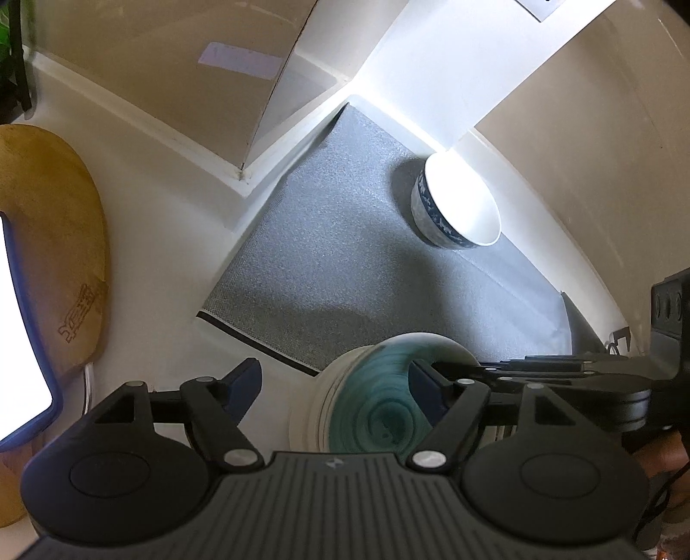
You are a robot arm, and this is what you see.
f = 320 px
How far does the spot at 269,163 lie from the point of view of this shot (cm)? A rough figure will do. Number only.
23
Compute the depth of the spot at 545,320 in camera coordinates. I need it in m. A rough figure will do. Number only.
0.43
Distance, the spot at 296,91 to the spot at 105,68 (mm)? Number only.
175
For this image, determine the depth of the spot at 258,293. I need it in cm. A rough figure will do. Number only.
24
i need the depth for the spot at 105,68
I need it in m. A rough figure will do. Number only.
0.17
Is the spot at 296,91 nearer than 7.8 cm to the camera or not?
No
